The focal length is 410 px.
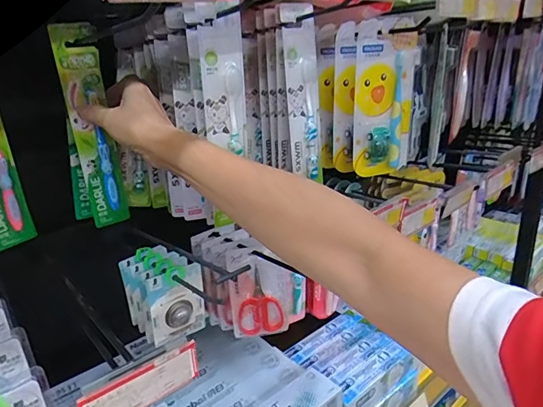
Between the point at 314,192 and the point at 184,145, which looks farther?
the point at 184,145

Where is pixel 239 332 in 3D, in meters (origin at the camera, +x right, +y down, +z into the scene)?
(-0.046, 0.190, 0.605)

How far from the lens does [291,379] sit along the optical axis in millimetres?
647

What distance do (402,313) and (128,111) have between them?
0.304 meters

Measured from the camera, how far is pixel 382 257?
298mm

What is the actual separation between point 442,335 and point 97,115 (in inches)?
14.42

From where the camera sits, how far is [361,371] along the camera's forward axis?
0.670m

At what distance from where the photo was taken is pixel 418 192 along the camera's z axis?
0.757m

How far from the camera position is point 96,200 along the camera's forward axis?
497 millimetres

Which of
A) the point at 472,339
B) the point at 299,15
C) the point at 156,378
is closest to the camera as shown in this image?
the point at 472,339

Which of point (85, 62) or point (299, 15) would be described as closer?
point (85, 62)

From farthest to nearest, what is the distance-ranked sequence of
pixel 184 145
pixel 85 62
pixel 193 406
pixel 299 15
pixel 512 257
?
1. pixel 512 257
2. pixel 193 406
3. pixel 299 15
4. pixel 85 62
5. pixel 184 145

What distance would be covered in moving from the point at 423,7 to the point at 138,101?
38.9 centimetres

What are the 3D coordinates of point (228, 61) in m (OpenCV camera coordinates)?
(-0.043, -0.143, 0.418)

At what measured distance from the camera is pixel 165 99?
48.9 centimetres

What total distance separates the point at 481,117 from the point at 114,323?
91.9 cm

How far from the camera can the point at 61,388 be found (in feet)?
2.016

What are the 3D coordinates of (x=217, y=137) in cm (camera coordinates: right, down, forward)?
(-5.7, -7.0, 43.6)

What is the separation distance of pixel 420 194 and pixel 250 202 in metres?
0.500

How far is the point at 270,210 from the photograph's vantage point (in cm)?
34.5

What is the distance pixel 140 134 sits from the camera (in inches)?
15.07

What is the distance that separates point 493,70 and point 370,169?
55.5cm

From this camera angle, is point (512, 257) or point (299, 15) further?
point (512, 257)
